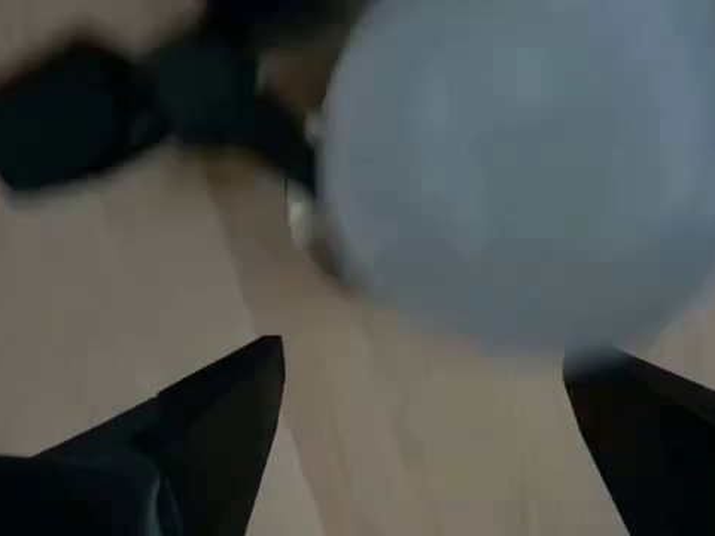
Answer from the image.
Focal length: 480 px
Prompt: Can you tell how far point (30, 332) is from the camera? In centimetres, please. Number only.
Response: 21.1

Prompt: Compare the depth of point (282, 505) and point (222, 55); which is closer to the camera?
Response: point (222, 55)

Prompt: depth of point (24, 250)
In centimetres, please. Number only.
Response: 20.6

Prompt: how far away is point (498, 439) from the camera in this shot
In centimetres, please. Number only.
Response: 20.9

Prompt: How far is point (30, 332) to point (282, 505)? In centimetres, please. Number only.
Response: 13.2

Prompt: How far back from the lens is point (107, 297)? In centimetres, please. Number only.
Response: 20.8

